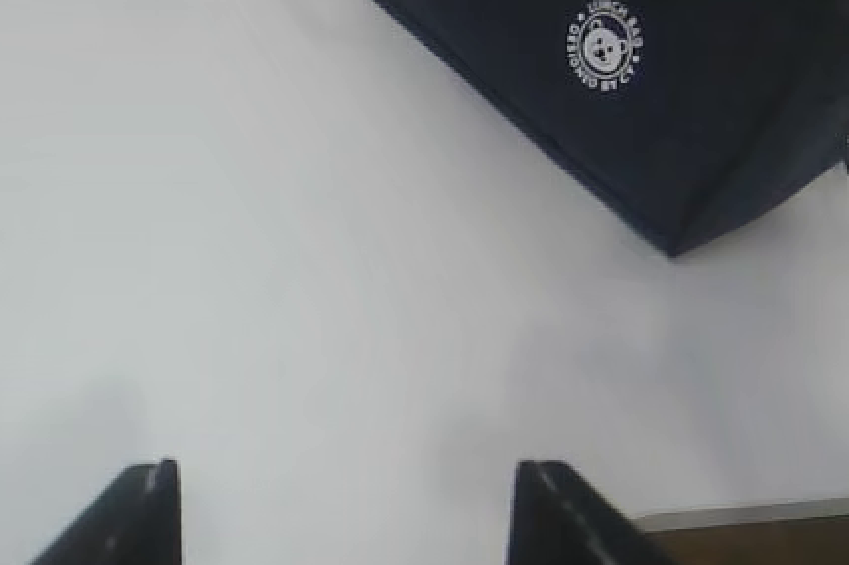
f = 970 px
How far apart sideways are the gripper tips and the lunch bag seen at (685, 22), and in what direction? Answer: Around 0.107 metres right.
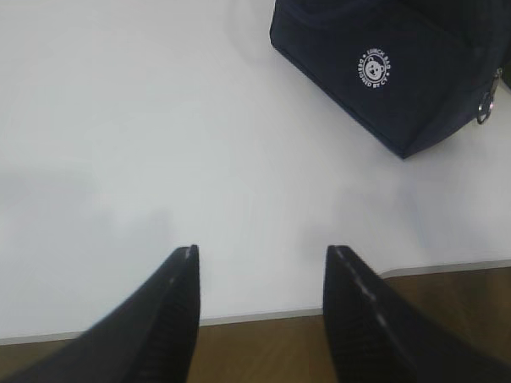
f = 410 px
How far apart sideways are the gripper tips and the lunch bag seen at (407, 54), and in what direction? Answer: Around 0.107 metres right.
